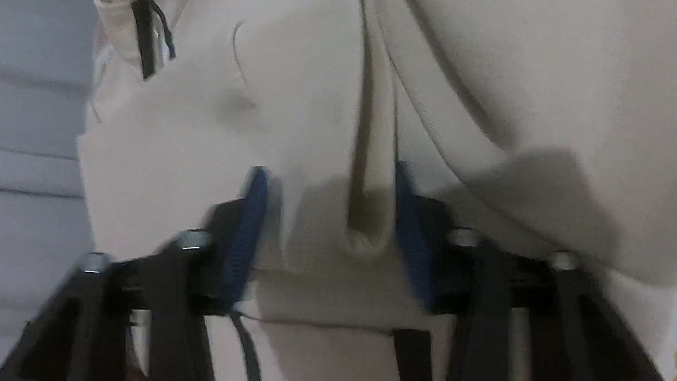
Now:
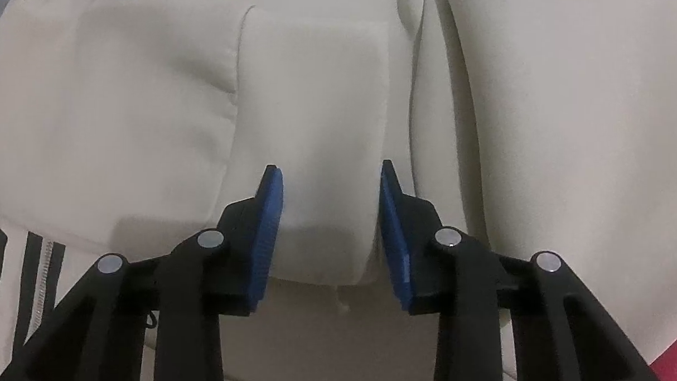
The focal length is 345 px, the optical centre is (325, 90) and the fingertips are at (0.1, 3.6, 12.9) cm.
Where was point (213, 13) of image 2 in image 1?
[216, 45]
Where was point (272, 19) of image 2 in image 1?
[254, 24]
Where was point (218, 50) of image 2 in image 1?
[229, 77]
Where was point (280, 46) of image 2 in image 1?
[269, 44]
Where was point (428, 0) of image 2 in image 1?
out of view
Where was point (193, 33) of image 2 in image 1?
[209, 71]
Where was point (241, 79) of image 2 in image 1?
[253, 92]
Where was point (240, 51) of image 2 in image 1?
[242, 68]
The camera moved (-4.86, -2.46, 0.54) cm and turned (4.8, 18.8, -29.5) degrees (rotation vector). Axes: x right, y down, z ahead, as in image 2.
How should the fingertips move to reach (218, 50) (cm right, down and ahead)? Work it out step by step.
Same point in image 1: (229, 77)
Lens distortion: small
Corrected for the turn = (229, 77) rotated by (-4.8, -18.8, 29.5) degrees = (111, 21)
Shift in x = 111 − 218 = -107 px
Pixels from centre = 111 − 325 = -214 px
Depth = (focal length × move right − pixels from centre × move ahead) ÷ shift = (345 × (-4.86) − (-214) × 0.54) ÷ (-107) = (-1676.7 − (-115.56)) ÷ (-107) = -1561.14 ÷ (-107) = 14.6 cm
Right of the camera ≈ -4.7 cm
Down from the camera ≈ -1.8 cm
Offset = (right, down, depth) − fingertips = (-4.7, -1.8, 14.6) − (0.1, 3.6, 12.9) = (-4.8, -5.4, 1.7) cm
Between the fingers? no
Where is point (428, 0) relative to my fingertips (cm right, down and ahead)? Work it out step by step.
Same point in image 1: out of view, so can't triangulate
Depth ≈ 14.7 cm
Right of the camera ≈ 4.6 cm
Down from the camera ≈ -4.1 cm
Offset = (right, down, depth) − fingertips = (4.6, -4.1, 14.7) − (0.1, 3.6, 12.9) = (4.5, -7.7, 1.8) cm
Between the fingers? no
